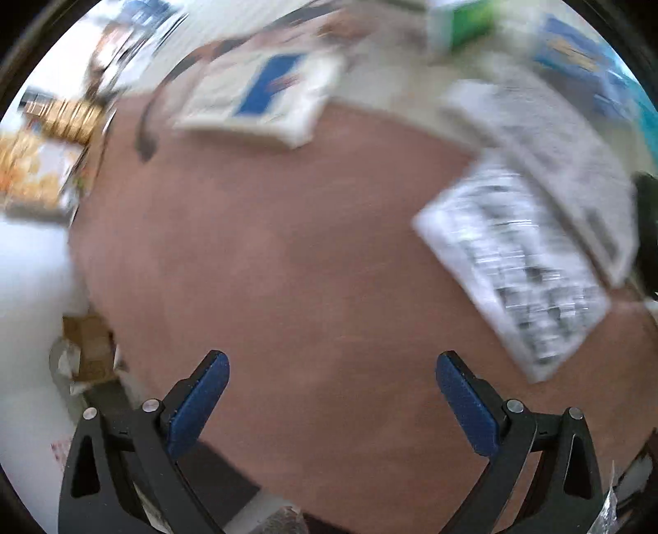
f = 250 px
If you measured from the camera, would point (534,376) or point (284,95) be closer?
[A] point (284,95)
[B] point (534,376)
B
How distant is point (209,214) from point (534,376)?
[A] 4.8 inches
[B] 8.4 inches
B
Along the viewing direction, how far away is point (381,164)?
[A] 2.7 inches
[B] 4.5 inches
B
